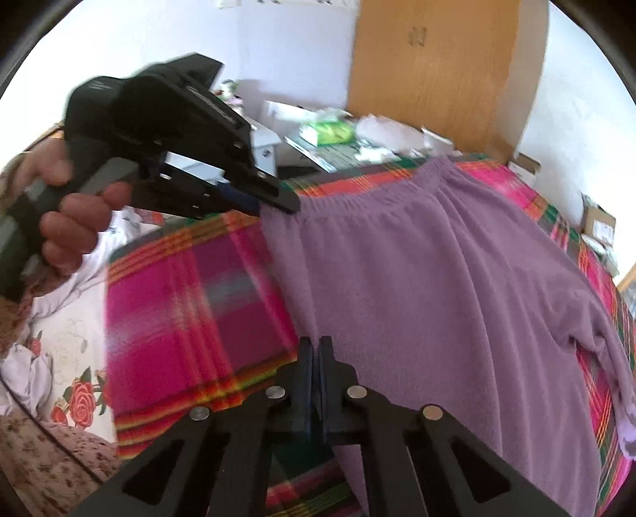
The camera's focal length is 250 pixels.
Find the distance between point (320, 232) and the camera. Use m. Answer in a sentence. Judging by eye, point (320, 232) is 0.182 m from the camera.
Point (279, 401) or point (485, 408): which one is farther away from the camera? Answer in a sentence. In this photo, of point (279, 401) and point (485, 408), the more distant one is point (485, 408).
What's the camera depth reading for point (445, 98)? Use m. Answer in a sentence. The camera is separated from point (445, 98) by 0.651 m.
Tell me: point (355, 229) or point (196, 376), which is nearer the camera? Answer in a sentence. Of point (196, 376) and point (355, 229), the one nearer the lens is point (196, 376).
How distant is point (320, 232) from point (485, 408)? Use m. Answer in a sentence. The actual distance between point (485, 408) and point (320, 232) is close to 0.169 m.
